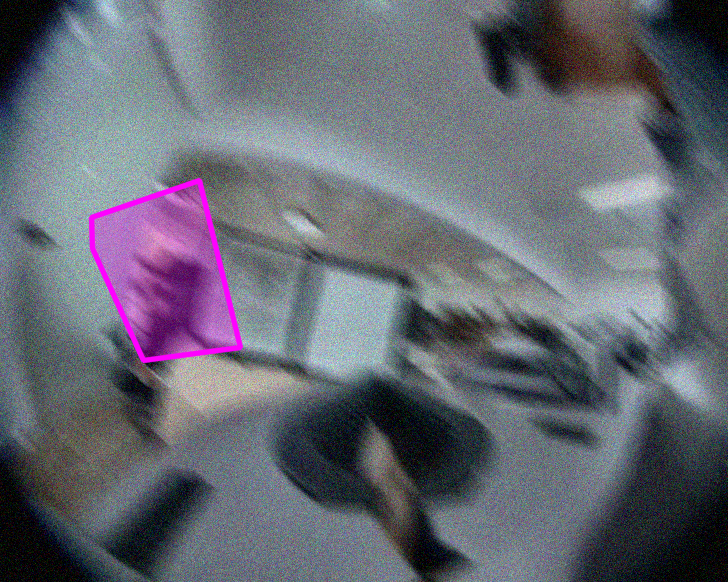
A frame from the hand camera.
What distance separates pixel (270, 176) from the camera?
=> Its depth is about 338 centimeters.
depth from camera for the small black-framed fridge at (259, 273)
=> Estimated at 81 centimeters.
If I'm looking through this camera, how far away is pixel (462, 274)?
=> Looks like 525 centimeters.
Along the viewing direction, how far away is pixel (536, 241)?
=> The depth is 256 centimeters.
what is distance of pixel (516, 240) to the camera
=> Roughly 232 centimeters.
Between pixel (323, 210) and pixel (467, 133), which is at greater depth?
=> That would be pixel (323, 210).
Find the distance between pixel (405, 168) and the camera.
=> 168 centimeters or so.
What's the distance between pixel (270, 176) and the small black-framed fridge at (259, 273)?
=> My estimate is 393 centimeters.
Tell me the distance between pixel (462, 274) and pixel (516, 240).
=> It's about 303 centimeters.
